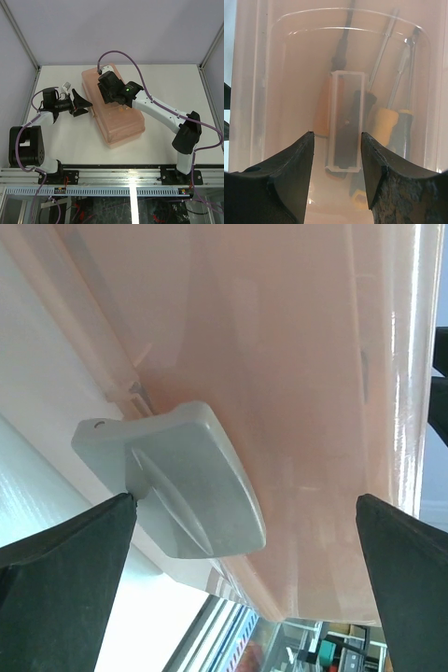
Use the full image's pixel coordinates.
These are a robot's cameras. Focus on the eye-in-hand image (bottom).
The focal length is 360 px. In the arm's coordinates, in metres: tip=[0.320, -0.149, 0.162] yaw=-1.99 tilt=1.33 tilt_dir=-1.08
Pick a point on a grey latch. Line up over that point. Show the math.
Grey latch: pixel (186, 481)
Where the gripper would land: (5, 485)
Gap right in the picture ≈ -0.025 m, ignoring height (the point only appears right of the landing spot because of the viewpoint)
Gap up in the picture ≈ 0.009 m
Picture right, in the arm's axes = (cos(yaw), sin(yaw)) = (cos(-1.99), sin(-1.99)) = (-0.407, -0.913)
Picture up, in the arm's axes = (-sin(yaw), cos(yaw)) = (0.913, -0.407)
Move = gap right * picture right + gap up * picture up = -0.025 * (-0.407, -0.913) + 0.009 * (0.913, -0.407) = (0.018, 0.019) m
Goal = tip + move = (0.320, -0.149) + (0.018, 0.019) = (0.338, -0.130) m
Length of the move = sqrt(0.018^2 + 0.019^2) = 0.026 m
Lined up before the move (within 0.02 m)? 0.026 >= 0.02, so no
